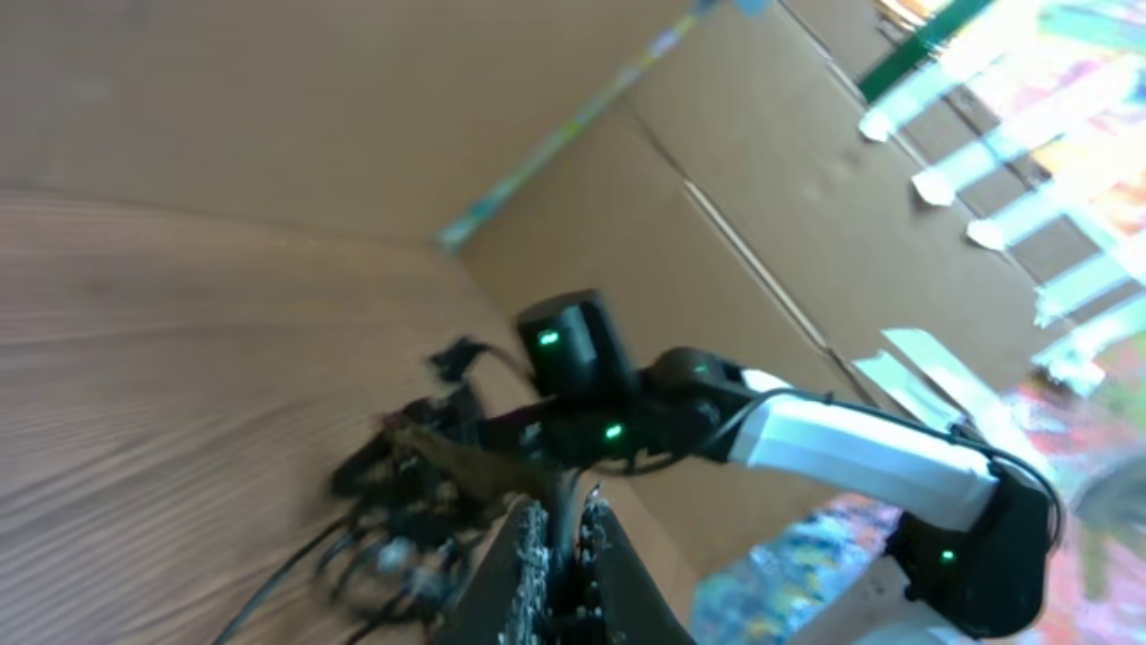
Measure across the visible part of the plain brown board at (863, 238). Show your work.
Real size ≈ 79.2 cm
Edges: (685, 41), (999, 388)
Apparent size = √((999 − 685)² + (388 − 41)²) = 468 px
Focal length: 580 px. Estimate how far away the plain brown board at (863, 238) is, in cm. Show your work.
Depth = focal length × real size / apparent size = 580 × 79.2 / 468 = 98.2 cm
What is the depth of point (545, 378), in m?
0.412
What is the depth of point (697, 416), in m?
0.388
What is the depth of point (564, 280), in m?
1.130
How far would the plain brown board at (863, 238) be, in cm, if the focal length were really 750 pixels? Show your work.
Depth = focal length × real size / apparent size = 750 × 79.2 / 468 = 126.9 cm
